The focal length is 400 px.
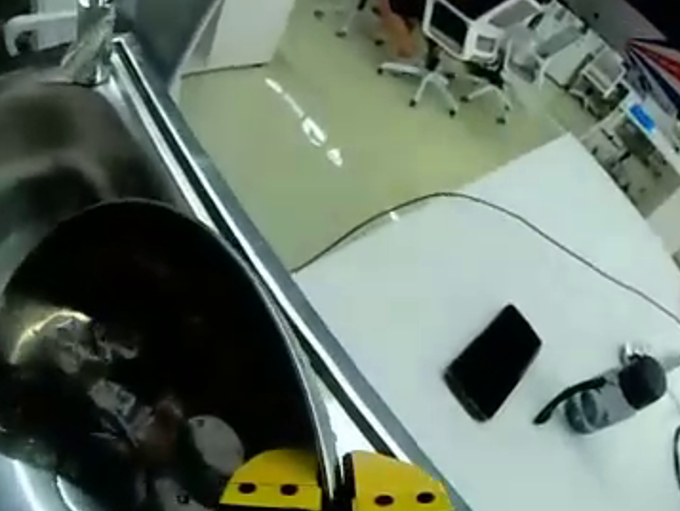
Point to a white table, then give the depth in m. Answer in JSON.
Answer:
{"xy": [479, 313], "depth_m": 0.471}

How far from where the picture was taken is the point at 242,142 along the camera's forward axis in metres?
1.654

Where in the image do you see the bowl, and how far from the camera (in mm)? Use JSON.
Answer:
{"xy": [126, 389], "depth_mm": 159}

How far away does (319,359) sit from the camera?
0.307 metres

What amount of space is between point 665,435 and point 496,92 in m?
3.103

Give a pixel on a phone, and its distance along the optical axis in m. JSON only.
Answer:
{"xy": [492, 361], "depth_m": 0.427}

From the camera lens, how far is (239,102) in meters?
1.786

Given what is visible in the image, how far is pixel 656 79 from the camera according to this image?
3.383 metres

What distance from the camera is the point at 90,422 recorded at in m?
0.150

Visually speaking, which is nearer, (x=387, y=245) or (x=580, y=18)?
(x=387, y=245)

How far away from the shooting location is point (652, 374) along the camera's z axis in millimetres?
350

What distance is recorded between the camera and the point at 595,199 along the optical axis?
0.860 meters

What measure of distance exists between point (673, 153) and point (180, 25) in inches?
136.85

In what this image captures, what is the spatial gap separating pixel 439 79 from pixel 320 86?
863 mm

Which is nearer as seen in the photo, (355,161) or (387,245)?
(387,245)

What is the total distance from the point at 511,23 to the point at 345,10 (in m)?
1.561

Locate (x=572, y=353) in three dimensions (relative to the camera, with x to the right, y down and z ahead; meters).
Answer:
(0.336, 0.144, 0.504)

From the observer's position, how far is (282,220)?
1522 mm

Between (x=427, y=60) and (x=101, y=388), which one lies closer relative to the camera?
(x=101, y=388)

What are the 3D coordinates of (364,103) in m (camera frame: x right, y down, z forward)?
(0.139, -0.856, 2.169)
